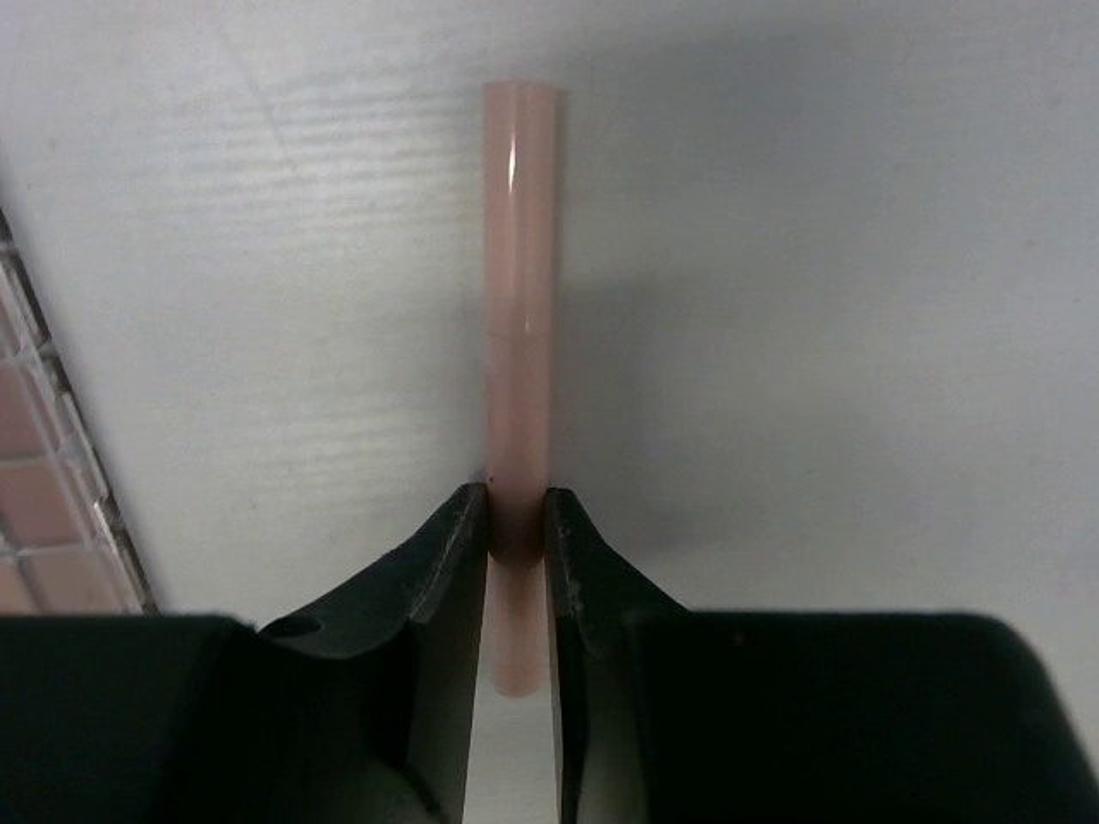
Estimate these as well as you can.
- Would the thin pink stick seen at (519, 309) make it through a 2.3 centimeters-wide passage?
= yep
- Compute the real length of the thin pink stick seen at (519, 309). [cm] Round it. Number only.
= 13
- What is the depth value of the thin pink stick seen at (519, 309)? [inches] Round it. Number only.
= 5
